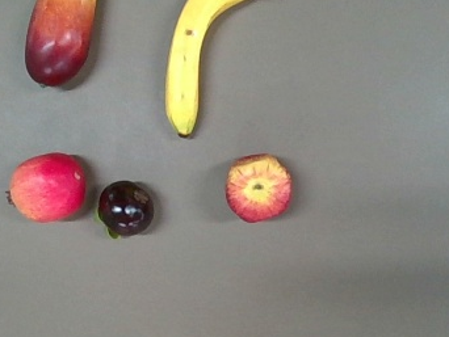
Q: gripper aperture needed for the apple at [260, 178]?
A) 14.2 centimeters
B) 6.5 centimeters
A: B
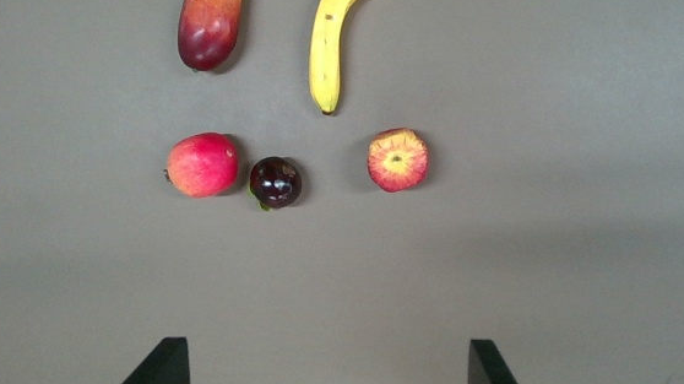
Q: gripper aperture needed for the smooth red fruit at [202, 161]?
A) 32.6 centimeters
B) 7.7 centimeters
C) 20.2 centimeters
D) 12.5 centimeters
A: B
